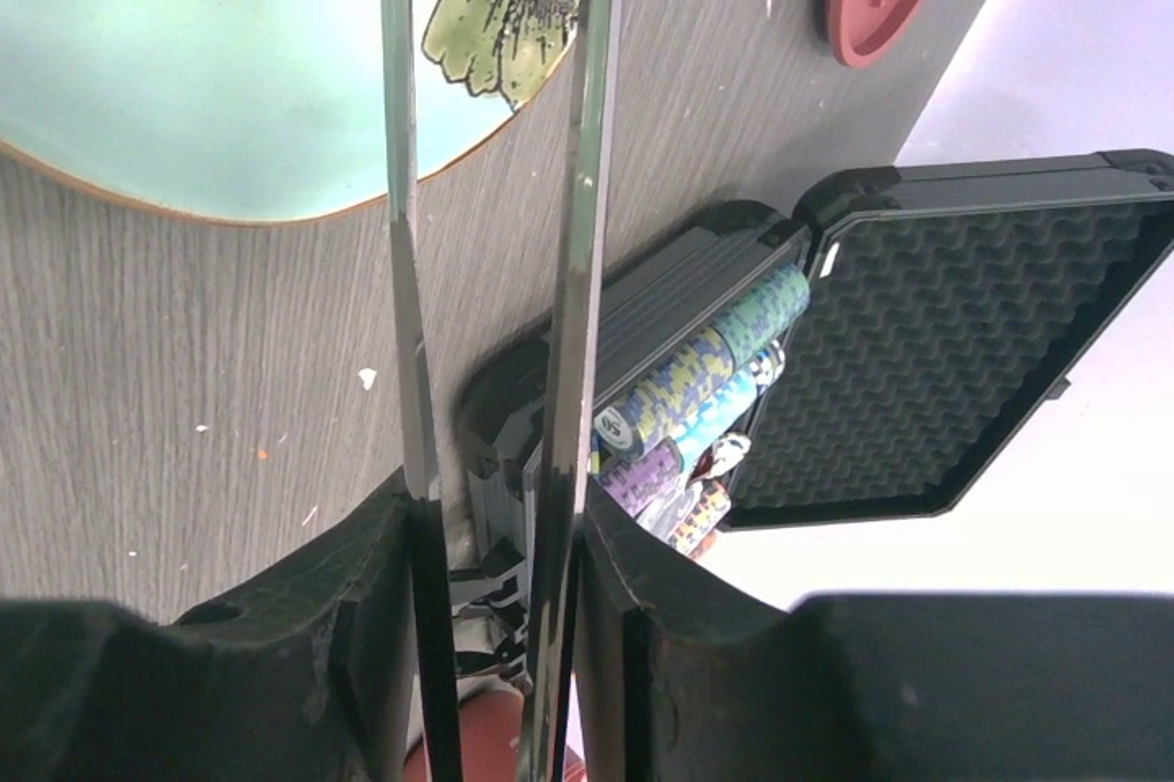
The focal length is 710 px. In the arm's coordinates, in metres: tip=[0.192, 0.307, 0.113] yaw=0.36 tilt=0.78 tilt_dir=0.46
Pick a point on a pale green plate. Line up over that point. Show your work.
Pale green plate: pixel (191, 105)
Where the gripper would land: (244, 282)
Offset right in the image ≈ -0.004 m
Offset up in the image ≈ 0.057 m
Image right, in the arm's axes = (cos(yaw), sin(yaw)) = (cos(0.36), sin(0.36)) = (0.936, 0.352)
Image up, in the arm's axes = (-sin(yaw), cos(yaw)) = (-0.352, 0.936)
Move = offset right * image right + offset up * image up = -0.004 * (0.936, 0.352) + 0.057 * (-0.352, 0.936) = (-0.024, 0.052) m
New position = tip + move = (0.192, 0.307) + (-0.024, 0.052) = (0.168, 0.359) m
Distance to move = sqrt((-0.024)^2 + 0.052^2) = 0.057 m
Already lined up (within 0.02 m)? 0.057 >= 0.02, so no
